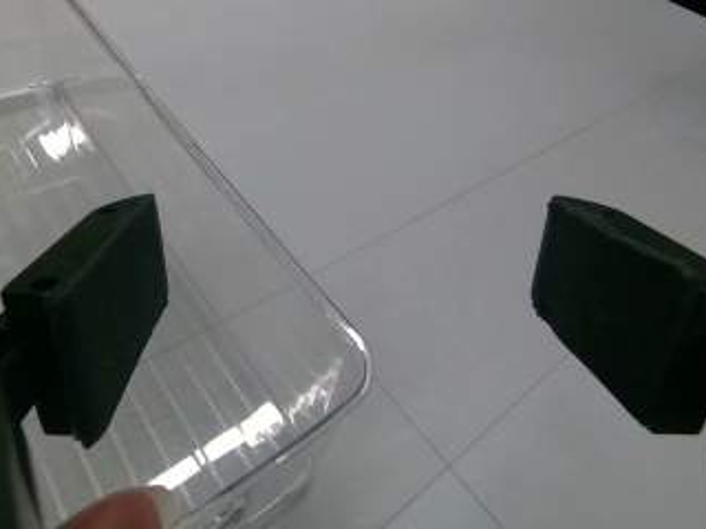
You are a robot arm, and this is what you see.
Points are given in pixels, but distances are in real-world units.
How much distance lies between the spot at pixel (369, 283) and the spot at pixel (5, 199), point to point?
About 165 millimetres.
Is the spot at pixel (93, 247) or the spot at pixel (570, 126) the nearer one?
The spot at pixel (93, 247).
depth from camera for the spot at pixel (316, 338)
About 186 millimetres.
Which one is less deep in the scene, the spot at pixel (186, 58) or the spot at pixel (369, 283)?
The spot at pixel (369, 283).
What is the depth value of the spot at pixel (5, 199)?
About 200 millimetres.
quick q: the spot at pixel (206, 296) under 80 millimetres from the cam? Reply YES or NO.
NO.
